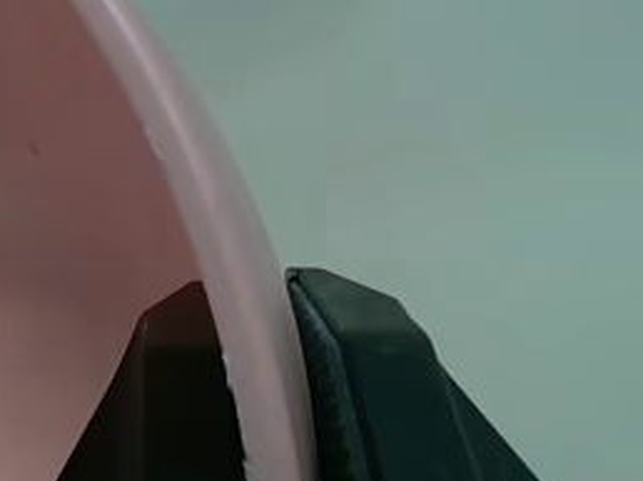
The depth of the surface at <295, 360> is 7.2 centimetres.
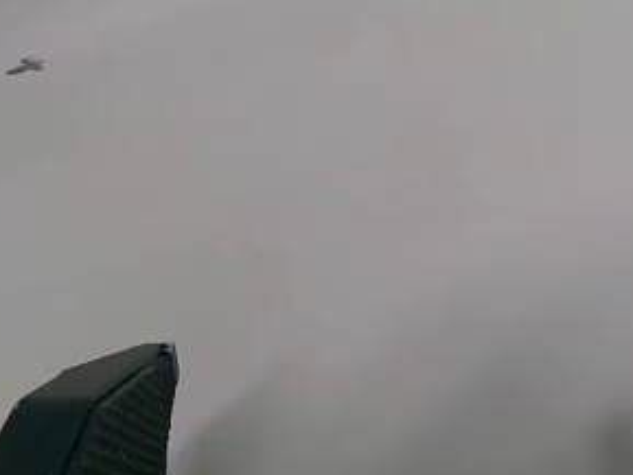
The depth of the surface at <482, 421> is 12.3 centimetres.
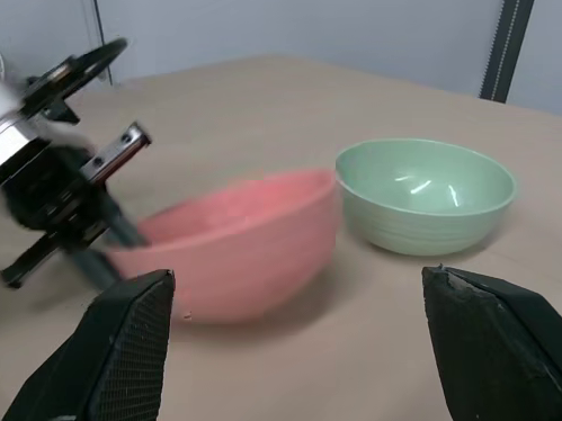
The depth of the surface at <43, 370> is 6.1 centimetres.
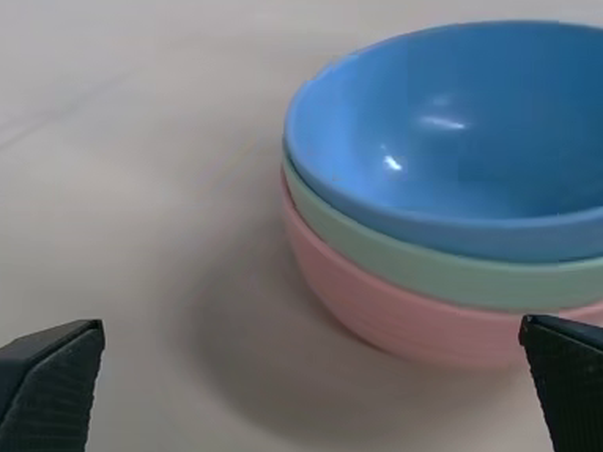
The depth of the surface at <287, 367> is 22.0 centimetres.
